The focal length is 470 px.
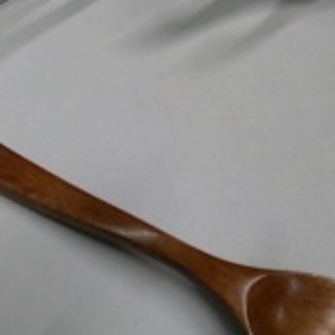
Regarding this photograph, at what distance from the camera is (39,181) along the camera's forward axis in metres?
0.147

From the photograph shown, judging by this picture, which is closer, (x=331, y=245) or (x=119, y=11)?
(x=331, y=245)

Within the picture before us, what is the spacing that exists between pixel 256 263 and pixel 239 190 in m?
0.030

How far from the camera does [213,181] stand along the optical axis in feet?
0.560

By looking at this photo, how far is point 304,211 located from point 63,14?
14.6 centimetres

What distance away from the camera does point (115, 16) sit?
23.4cm

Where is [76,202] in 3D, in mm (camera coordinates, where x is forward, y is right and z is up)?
(143, -29, -11)

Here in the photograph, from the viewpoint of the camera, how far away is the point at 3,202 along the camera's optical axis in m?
0.146

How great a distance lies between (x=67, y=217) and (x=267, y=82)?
0.121 m

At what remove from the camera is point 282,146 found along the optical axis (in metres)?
0.191

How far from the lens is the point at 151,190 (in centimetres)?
16.2

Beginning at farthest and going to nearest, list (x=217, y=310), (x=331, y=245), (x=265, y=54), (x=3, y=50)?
(x=265, y=54) > (x=3, y=50) > (x=331, y=245) > (x=217, y=310)

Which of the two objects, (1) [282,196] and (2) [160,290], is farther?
(1) [282,196]

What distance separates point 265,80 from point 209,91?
3.0 centimetres

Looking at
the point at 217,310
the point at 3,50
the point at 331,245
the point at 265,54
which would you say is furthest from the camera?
the point at 265,54

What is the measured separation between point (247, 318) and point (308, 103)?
0.118 m

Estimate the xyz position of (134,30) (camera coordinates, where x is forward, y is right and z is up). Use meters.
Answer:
(0.229, -0.017, 0.066)

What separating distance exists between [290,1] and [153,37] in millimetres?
97

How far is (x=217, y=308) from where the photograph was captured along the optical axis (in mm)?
137

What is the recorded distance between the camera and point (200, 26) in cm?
24.1

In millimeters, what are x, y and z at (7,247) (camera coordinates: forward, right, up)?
(135, -48, -24)

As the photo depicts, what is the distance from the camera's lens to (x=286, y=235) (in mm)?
160
